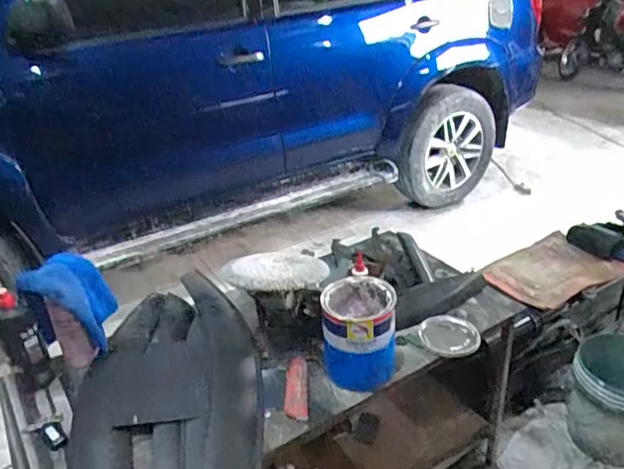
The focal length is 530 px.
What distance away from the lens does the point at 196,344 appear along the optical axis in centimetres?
145.2

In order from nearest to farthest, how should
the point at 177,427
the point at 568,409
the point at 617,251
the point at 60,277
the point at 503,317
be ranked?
the point at 177,427
the point at 60,277
the point at 503,317
the point at 568,409
the point at 617,251

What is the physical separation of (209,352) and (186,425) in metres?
0.294

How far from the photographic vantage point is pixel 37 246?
2.651m

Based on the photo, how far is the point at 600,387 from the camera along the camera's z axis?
1.700 metres

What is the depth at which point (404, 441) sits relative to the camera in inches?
72.99

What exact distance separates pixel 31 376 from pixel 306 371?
67.8 cm

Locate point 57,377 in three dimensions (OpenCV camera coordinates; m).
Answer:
(-0.646, 0.362, 1.382)

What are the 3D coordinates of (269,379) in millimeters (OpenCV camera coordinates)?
(-104, 357, 1308)

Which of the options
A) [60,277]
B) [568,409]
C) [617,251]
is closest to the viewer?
[60,277]

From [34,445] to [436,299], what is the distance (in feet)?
3.467

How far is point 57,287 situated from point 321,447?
0.883 m

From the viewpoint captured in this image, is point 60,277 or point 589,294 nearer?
point 60,277

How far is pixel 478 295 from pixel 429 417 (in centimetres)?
53.1

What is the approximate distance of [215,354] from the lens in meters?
1.425

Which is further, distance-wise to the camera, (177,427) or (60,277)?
(60,277)

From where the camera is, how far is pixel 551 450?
1868mm

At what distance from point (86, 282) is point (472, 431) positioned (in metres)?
1.339

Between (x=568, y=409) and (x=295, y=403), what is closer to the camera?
(x=295, y=403)

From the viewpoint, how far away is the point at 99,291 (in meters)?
1.357

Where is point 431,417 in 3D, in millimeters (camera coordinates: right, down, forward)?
(426, 647, 1849)

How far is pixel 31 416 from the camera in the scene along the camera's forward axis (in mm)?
1269

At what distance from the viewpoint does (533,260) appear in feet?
7.695
